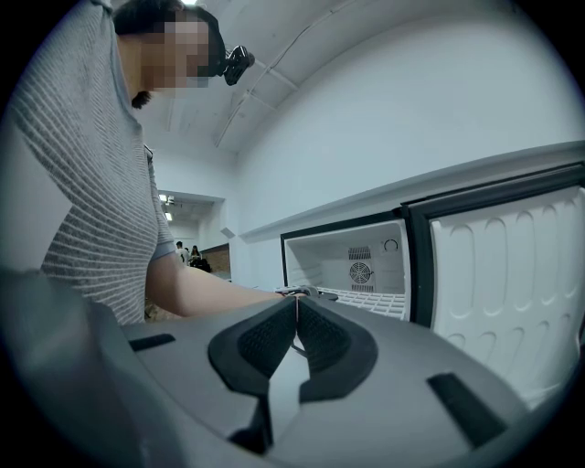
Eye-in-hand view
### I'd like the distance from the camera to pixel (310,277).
It's roughly 55 centimeters from the lens.

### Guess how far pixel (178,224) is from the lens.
The depth is 410 centimeters.

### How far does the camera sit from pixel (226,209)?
216 centimeters, roughly.

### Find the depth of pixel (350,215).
The camera is 100 centimeters from pixel (350,215).

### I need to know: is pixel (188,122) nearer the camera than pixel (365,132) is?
No

